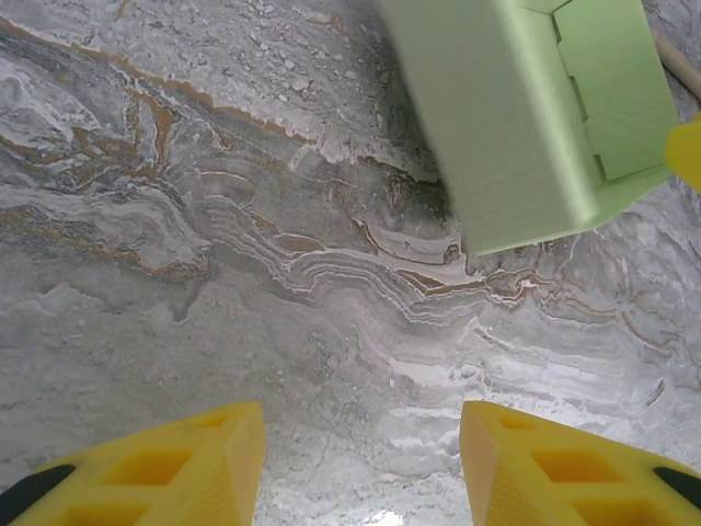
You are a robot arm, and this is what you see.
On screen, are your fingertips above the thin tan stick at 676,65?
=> No.
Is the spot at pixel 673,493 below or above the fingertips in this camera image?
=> In the camera image, the spot at pixel 673,493 is below the fingertips.
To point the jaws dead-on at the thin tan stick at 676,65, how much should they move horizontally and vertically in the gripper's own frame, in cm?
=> Move the gripper 23.2 cm to the right and 6.9 cm up.
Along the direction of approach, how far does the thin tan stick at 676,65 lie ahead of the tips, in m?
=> Something like 0.281 m.
